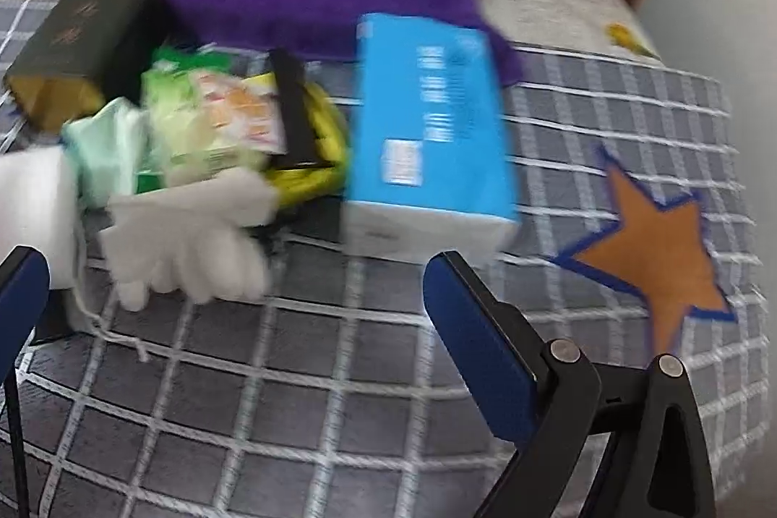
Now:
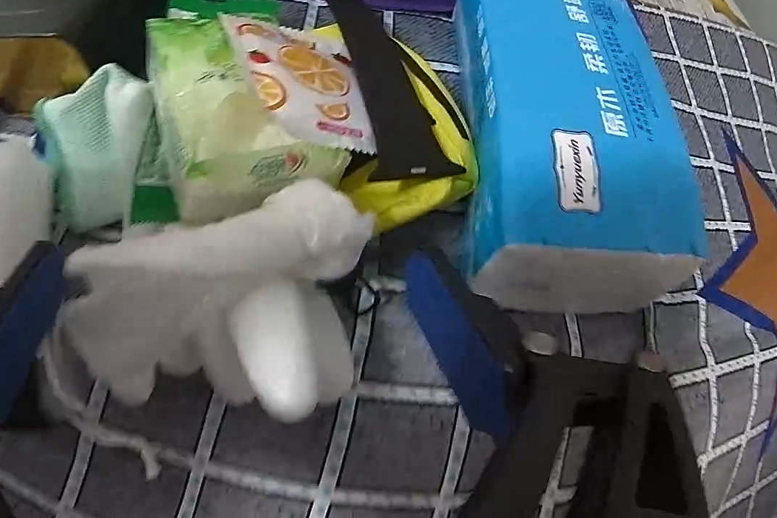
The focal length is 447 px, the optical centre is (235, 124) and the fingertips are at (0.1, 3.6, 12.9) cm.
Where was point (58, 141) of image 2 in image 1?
[80, 149]
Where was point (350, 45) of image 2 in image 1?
[280, 86]
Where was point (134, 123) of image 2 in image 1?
[135, 137]
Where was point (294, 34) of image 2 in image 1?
[237, 82]
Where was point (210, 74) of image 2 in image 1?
[184, 106]
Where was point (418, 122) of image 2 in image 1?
[307, 136]
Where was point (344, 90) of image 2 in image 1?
[266, 116]
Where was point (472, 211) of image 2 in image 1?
[345, 192]
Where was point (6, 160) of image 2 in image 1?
[47, 162]
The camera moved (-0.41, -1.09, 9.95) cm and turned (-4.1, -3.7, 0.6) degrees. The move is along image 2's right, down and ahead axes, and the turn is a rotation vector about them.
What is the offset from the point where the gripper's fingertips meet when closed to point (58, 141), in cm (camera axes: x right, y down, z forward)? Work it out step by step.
Match in image 1: (80, 149)
Lens distortion: small
Corrected for the turn = (80, 149) rotated by (4.1, 3.7, -0.6) degrees = (112, 118)
Shift in x = 112 - 58 = 54 px
Pixels from centre = 112 - 235 = -123 px
Depth = (focal length × move right - pixels from centre × move ahead) / shift = (447 × (-0.41) - (-123) × 9.95) / 54 = (-183.27 - (-1223.85)) / 54 = 1040.58 / 54 = 19.3 cm
Right of the camera ≈ -8.1 cm
Down from the camera ≈ 0.8 cm
Offset = (right, down, depth) - fingertips = (-8.1, 0.8, 19.3) - (0.1, 3.6, 12.9) = (-8.2, -2.8, 6.4) cm
Would closing now pinch that exact spot? no
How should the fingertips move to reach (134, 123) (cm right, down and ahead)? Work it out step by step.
Match in image 1: (135, 137)
Lens distortion: small
Corrected for the turn = (135, 137) rotated by (4.1, 3.7, -0.6) degrees = (165, 106)
Shift in x = 165 - 134 = 31 px
Pixels from centre = 165 - 235 = -70 px
Depth = (focal length × move right - pixels from centre × move ahead) / shift = (447 × (-0.41) - (-70) × 9.95) / 31 = (-183.27 - (-696.5)) / 31 = 513.23 / 31 = 16.6 cm
Right of the camera = (x - centre x) × depth / focal length = (134 - 235) × 16.6 / 447 = -3.8 cm
Down from the camera = (y - centre y) × depth / focal length = (123 - 124) × 16.6 / 447 = 0.0 cm
Offset = (right, down, depth) - fingertips = (-3.8, 0.0, 16.6) - (0.1, 3.6, 12.9) = (-3.9, -3.6, 3.7) cm
Would closing now pinch that exact spot? no
